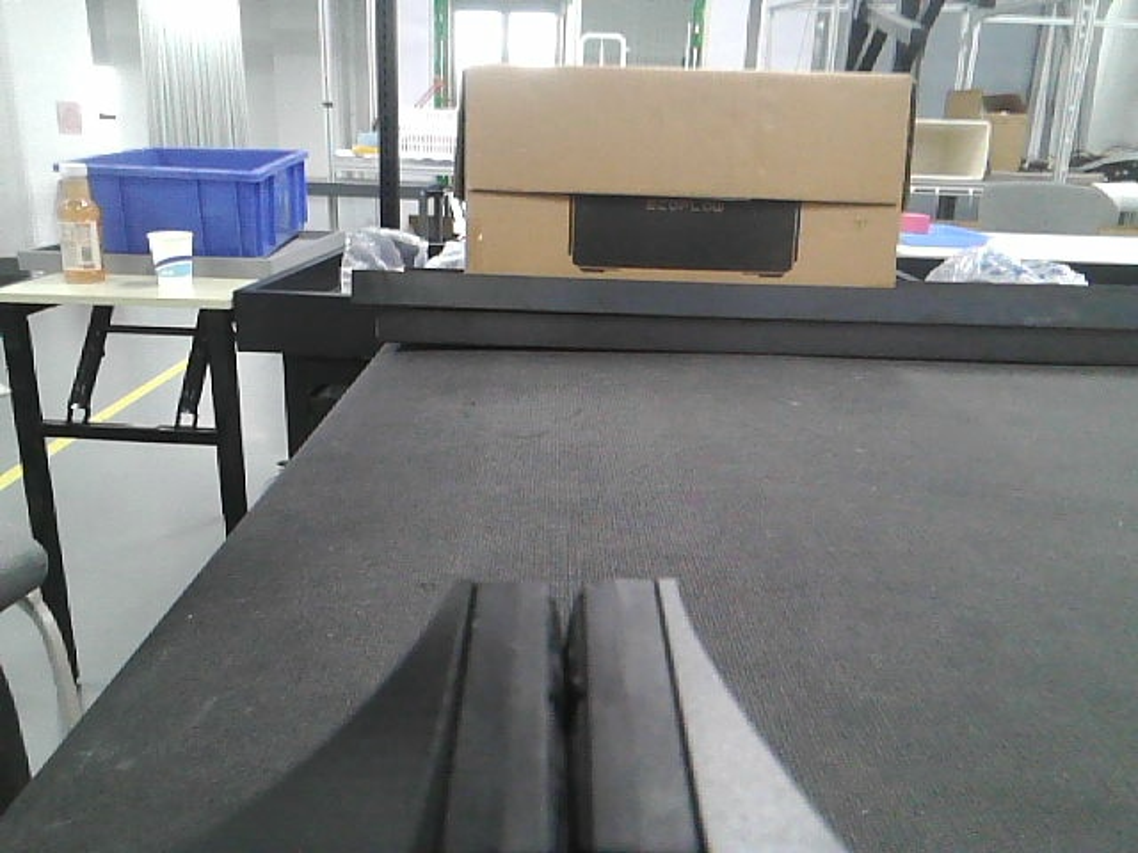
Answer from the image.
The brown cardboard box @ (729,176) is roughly 21.7 centimeters across.
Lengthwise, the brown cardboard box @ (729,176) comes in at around 47.1 centimeters.
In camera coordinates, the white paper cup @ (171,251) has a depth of 149.2 centimeters.
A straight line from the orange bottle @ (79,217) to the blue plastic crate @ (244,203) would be 26.4 centimeters long.
